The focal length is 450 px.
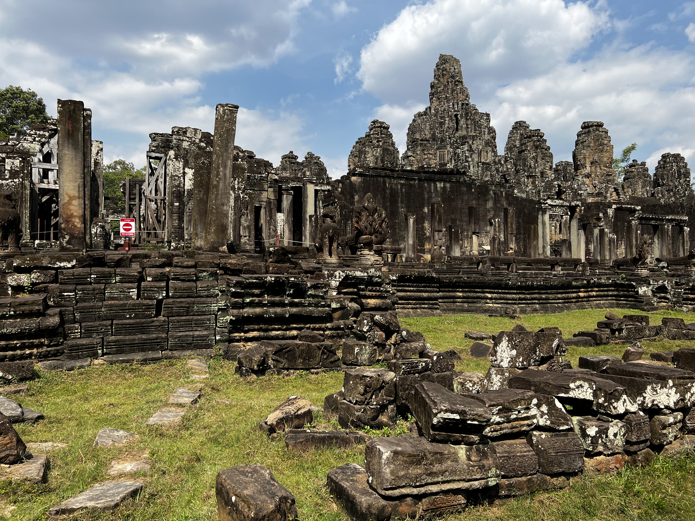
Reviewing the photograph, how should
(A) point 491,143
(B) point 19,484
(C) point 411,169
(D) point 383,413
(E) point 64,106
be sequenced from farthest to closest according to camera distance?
(A) point 491,143 > (C) point 411,169 > (E) point 64,106 > (D) point 383,413 > (B) point 19,484

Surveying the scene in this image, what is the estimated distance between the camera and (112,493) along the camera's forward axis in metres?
2.97

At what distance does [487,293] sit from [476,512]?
14.0 m

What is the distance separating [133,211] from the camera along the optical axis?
29281 mm

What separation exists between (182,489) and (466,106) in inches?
1728

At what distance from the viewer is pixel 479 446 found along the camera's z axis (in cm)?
321

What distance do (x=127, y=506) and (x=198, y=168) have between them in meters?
9.54

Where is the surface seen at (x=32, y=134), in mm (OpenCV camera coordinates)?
(-16206, -6499, 23156)

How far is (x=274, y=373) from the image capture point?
6586mm

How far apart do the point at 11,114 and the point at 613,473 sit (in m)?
45.4

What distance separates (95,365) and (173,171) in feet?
42.4

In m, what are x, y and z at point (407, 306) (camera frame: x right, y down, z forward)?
(2.03, 1.56, 15.14)

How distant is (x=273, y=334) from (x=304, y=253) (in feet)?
37.9

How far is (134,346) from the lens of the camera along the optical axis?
23.2 ft

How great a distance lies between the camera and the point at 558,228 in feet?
123

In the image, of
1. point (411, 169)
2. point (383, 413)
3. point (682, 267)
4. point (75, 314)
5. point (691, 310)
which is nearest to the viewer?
point (383, 413)

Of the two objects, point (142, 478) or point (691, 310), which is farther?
point (691, 310)

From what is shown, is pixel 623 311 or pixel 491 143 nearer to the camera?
pixel 623 311

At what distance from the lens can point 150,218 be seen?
2098 centimetres

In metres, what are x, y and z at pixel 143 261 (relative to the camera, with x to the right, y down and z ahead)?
(-3.81, 0.01, 8.42)

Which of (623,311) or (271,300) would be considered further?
(623,311)

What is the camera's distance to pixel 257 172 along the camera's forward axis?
23375mm

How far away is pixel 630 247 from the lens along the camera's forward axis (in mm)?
27297
